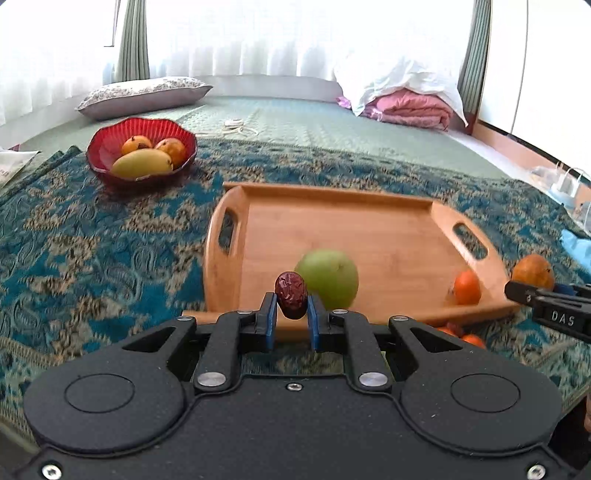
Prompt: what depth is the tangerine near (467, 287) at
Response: That's 24.6 cm.

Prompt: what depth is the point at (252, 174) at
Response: That's 50.1 cm.

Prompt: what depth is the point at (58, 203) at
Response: That's 35.7 cm.

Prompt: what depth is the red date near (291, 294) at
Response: That's 14.1 cm.

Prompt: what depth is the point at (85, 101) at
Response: That's 88.6 cm.

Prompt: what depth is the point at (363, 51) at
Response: That's 133.1 cm.

